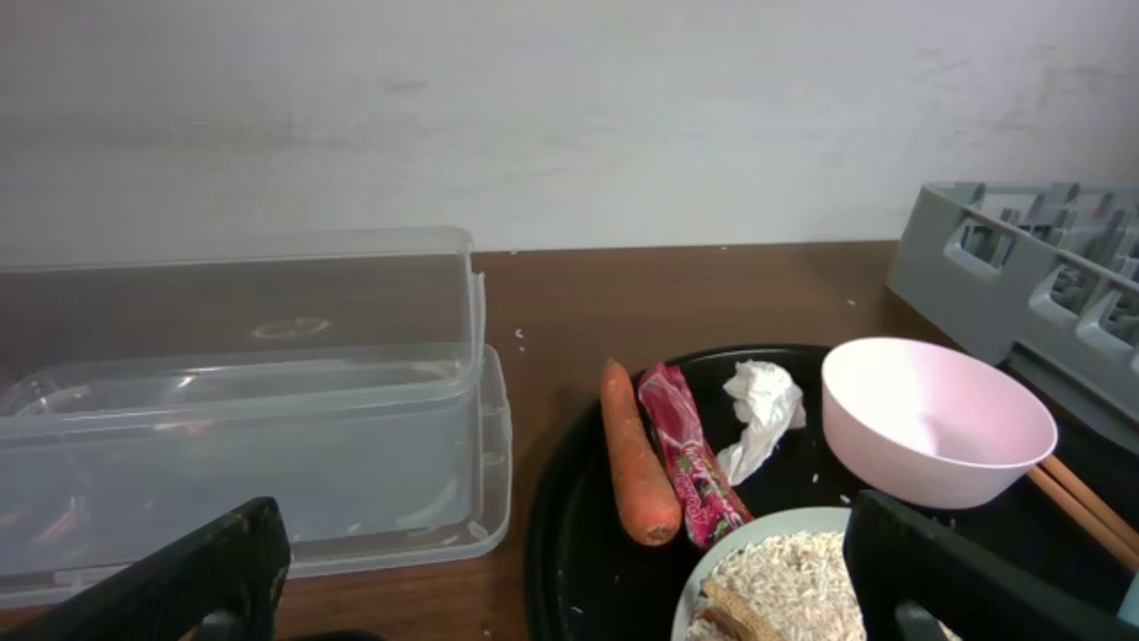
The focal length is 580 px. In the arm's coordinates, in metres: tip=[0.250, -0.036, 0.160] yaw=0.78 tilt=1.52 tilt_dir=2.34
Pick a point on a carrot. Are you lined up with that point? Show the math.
Carrot: at (634, 453)
Spot straight below the gripper: below the image
Error right in the image ≈ 0.041 m
Error up in the image ≈ 0.175 m
Image right, in the arm's axes = (cos(yaw), sin(yaw)) = (cos(0.78), sin(0.78)) = (0.711, 0.703)
Image up, in the arm's axes = (-sin(yaw), cos(yaw)) = (-0.703, 0.711)
Move = error right × image right + error up × image up = 0.041 × (0.711, 0.703) + 0.175 × (-0.703, 0.711) = (-0.094, 0.153) m
Target = tip + move = (0.250, -0.036) + (-0.094, 0.153) = (0.156, 0.117) m
Distance to move = √((-0.094)² + 0.153²) = 0.180 m
Lined up (within 0.02 m)? 0.180 ≥ 0.02, so no
